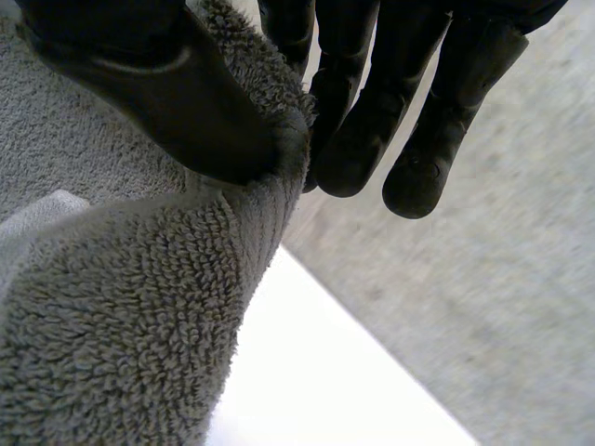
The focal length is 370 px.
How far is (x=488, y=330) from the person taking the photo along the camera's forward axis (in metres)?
0.648

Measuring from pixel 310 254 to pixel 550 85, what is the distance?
52.7 centimetres

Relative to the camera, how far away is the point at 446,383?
68.7 centimetres

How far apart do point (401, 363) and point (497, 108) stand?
50.6cm

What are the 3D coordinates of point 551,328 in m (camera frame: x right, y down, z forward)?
(0.428, 0.180, 0.603)

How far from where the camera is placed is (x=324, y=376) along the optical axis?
0.573m

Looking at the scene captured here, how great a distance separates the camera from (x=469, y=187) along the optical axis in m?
0.649

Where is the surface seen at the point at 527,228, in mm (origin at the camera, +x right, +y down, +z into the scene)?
(392, 14, 610)

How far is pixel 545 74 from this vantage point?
0.585 meters

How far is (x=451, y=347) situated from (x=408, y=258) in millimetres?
180

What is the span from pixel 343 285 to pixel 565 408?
42.3 centimetres

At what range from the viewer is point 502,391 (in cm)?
64.2

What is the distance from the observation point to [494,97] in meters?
0.622

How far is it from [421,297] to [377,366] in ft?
0.504

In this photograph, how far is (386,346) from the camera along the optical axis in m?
0.736

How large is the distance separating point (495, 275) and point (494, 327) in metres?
0.094

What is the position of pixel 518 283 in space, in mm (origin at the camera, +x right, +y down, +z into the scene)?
(384, 109, 622)

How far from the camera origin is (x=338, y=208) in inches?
30.23
